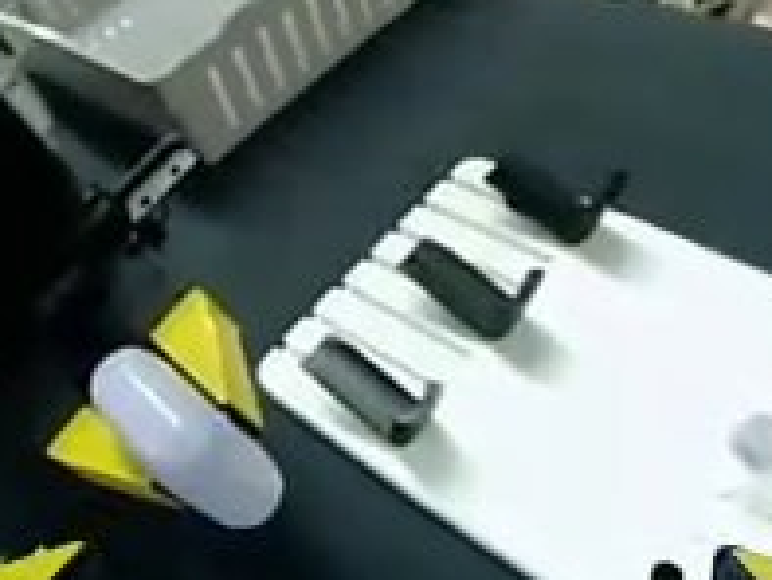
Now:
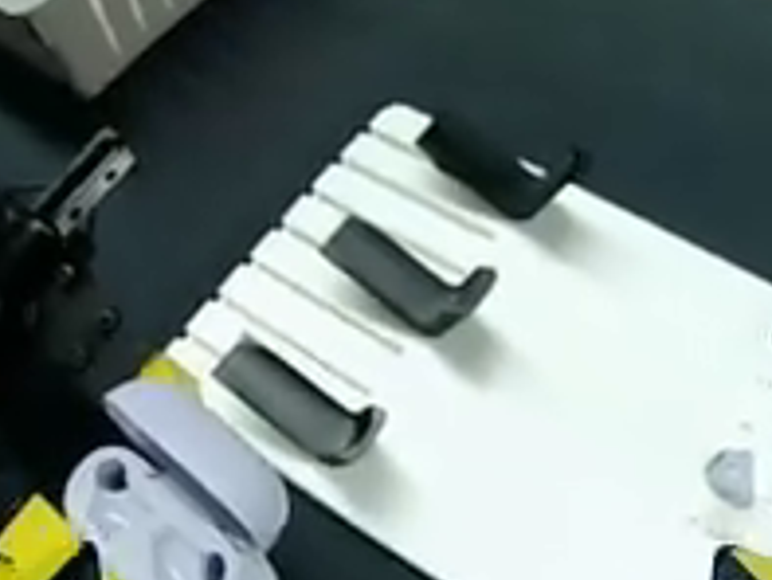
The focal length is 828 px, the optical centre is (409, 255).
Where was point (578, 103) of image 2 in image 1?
[633, 146]
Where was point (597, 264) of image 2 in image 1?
[641, 277]
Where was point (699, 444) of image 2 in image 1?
[730, 424]
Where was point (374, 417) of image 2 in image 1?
[431, 396]
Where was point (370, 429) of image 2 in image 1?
[427, 408]
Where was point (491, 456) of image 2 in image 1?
[539, 436]
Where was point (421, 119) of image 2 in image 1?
[488, 164]
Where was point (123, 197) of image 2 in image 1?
[234, 240]
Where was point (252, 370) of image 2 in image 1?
[336, 364]
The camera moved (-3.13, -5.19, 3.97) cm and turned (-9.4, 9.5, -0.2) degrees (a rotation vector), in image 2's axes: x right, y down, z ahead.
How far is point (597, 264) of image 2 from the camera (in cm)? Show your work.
In image 1: (641, 277)
Lens distortion: small
Without the rotation = (641, 277) rotated by (9.4, -9.5, 0.2) degrees = (500, 142)
Parallax in y = 142 - 264 = -122 px
Pixels from centre = 142 - 255 = -113 px
Depth = (focal length * move down - pixels from centre * move ahead) / parallax = (828 * (-5.19) - (-113) * 3.97) / (-122) = (-4297.32 - (-448.61)) / (-122) = -3848.71 / (-122) = 31.5 cm
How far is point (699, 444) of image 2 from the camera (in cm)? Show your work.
In image 1: (730, 424)
Lens distortion: too large to triangulate
Estimated depth ~ 26.9 cm
